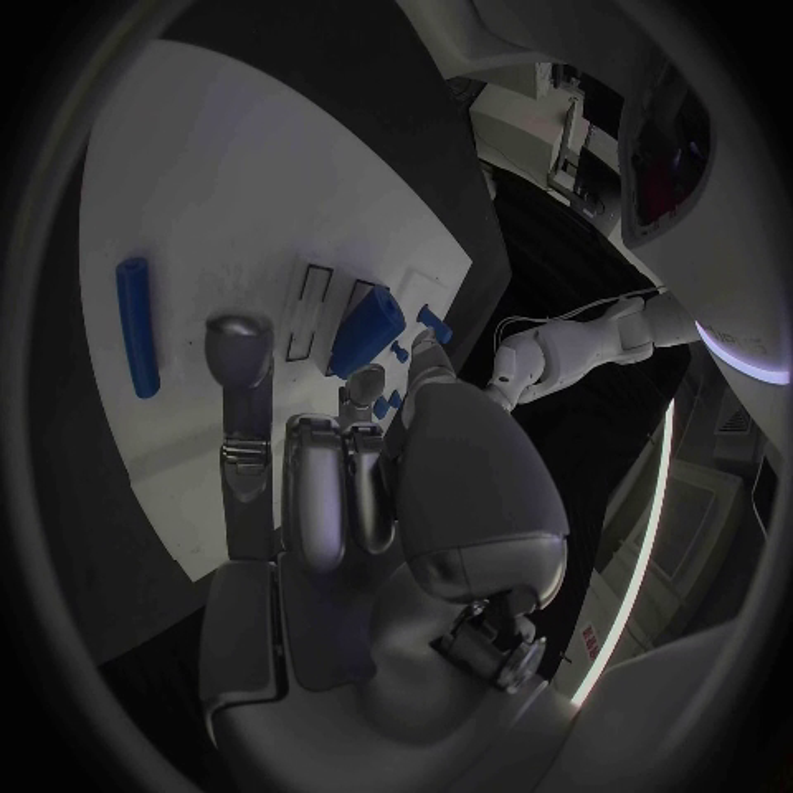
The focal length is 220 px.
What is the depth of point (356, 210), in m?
0.129
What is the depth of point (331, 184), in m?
0.106
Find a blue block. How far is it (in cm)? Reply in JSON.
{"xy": [364, 331], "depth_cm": 15.3}
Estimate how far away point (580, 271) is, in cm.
96.2
